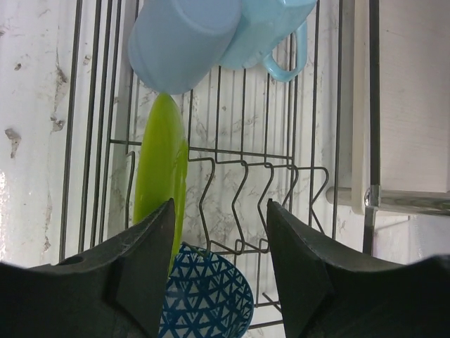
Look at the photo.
> Quick sanity check: is the blue patterned bowl seen at (204, 299) closer than 10 cm to the end effector tips?
A: No
B: Yes
A
> Quick sanity check: is the lime green plate seen at (161, 169) closer than 2 cm to the end effector tips?
A: Yes
B: No
B
